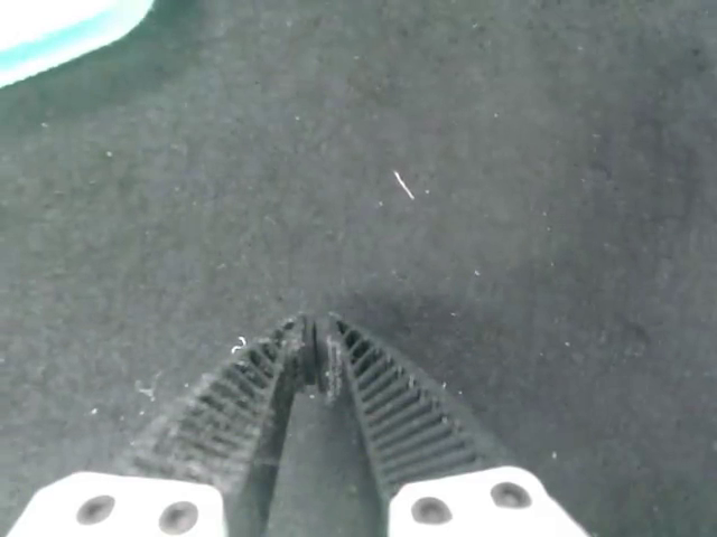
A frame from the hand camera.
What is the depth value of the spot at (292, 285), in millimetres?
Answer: About 141 millimetres from the camera.
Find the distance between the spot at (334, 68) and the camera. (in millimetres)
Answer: The spot at (334, 68) sits about 146 millimetres away.
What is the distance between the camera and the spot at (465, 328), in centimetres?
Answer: It's roughly 14.4 centimetres from the lens.
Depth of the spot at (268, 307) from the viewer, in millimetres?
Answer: 140 millimetres from the camera.
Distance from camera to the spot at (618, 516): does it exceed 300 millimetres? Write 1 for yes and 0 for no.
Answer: 0
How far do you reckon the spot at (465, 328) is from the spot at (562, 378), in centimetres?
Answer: Estimated: 3.2 centimetres.
